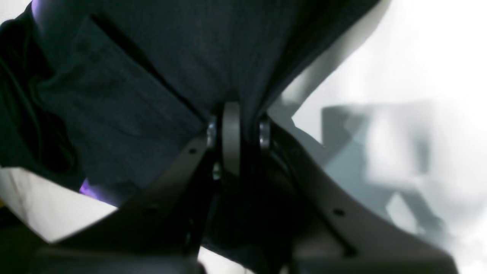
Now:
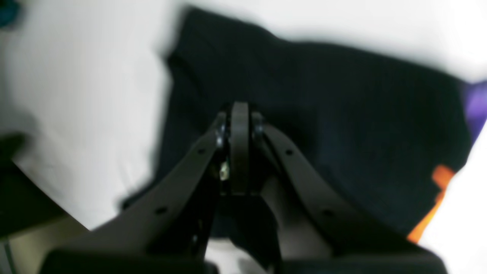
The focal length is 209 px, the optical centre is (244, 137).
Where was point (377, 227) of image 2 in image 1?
on the gripper
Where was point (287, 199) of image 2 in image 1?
on the gripper
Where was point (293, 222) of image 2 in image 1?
on the gripper
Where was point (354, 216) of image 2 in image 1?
on the gripper
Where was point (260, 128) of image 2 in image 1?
on the gripper
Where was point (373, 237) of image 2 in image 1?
on the gripper
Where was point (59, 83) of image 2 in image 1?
out of view
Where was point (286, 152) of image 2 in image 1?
on the gripper
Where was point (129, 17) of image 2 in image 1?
out of view
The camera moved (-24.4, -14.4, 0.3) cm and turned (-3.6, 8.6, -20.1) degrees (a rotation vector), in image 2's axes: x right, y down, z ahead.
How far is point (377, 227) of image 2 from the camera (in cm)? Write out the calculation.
Match in image 1: it moves with the camera, so can't triangulate
Estimated depth ≈ 5.3 cm
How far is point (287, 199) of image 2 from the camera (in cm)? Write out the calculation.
Match in image 1: it moves with the camera, so can't triangulate
Estimated depth ≈ 7.2 cm
